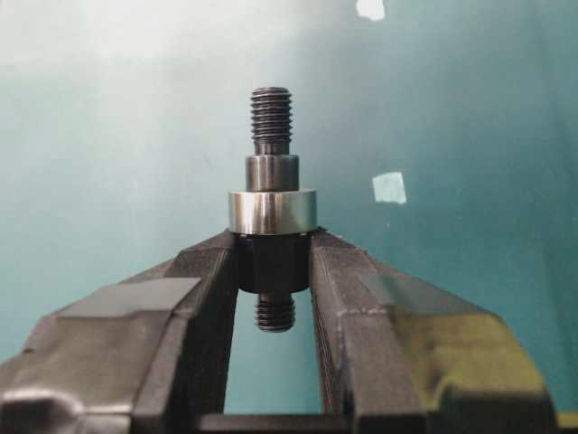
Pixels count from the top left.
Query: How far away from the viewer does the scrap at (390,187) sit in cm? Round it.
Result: Roughly 22 cm
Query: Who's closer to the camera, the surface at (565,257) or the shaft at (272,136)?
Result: The shaft at (272,136)
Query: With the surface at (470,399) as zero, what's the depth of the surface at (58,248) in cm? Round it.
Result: Roughly 17 cm
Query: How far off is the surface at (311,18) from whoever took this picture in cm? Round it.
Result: Roughly 24 cm
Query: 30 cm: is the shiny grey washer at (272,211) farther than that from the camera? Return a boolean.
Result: False
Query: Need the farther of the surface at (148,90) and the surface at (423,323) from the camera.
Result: The surface at (148,90)
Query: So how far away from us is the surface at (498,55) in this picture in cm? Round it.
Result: Roughly 22 cm
